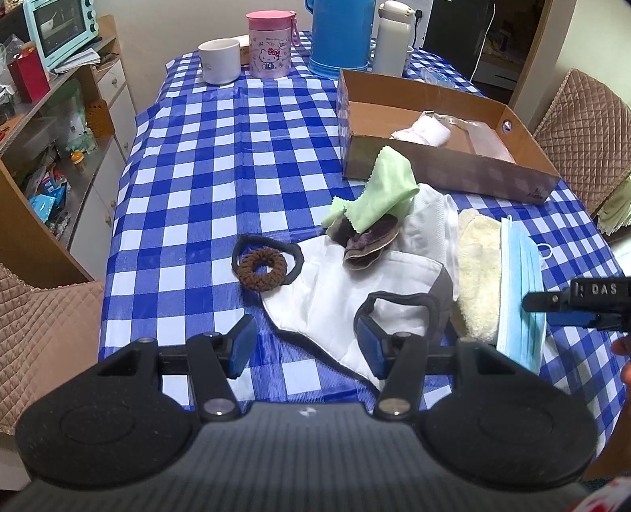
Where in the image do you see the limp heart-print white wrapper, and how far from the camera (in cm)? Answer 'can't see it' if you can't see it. can't see it
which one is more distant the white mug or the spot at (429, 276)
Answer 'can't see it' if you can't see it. The white mug
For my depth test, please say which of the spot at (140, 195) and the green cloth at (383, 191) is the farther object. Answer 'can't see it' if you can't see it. The spot at (140, 195)
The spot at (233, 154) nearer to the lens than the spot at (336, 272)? No
